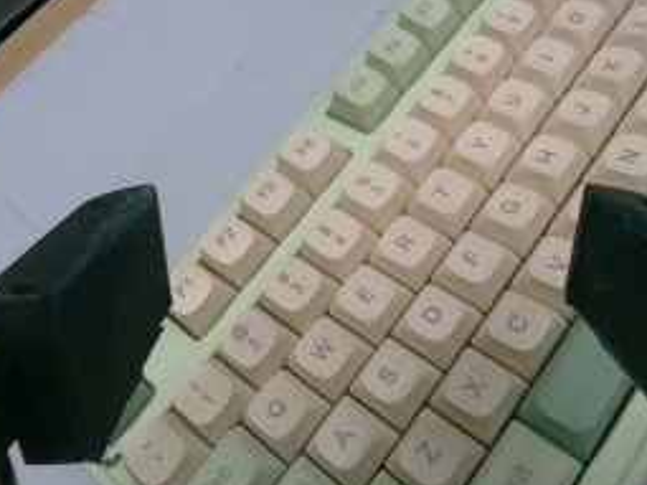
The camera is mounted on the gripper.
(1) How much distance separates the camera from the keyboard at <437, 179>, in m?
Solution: 0.16 meters
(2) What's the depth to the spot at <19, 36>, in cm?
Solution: 40 centimeters
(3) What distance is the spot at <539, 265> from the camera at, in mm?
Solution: 138 millimeters
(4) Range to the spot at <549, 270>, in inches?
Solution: 5 inches
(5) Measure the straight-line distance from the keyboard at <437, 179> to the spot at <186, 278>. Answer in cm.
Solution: 8 centimeters
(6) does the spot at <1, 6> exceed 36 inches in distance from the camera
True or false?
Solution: True
